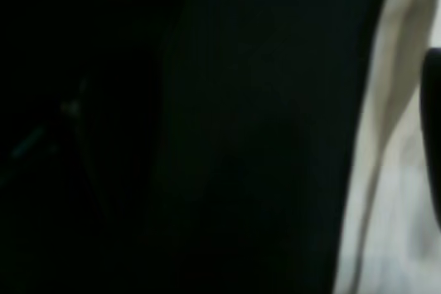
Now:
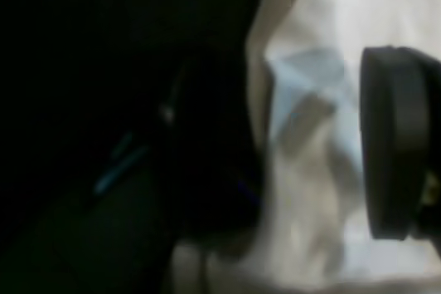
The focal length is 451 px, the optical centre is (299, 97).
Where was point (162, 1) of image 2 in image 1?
out of view
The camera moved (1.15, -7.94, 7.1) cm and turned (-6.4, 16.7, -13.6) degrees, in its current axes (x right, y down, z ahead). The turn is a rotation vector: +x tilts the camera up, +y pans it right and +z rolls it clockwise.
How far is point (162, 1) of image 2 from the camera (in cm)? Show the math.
Same point in image 1: out of view, so can't triangulate
Estimated depth: about 11.3 cm
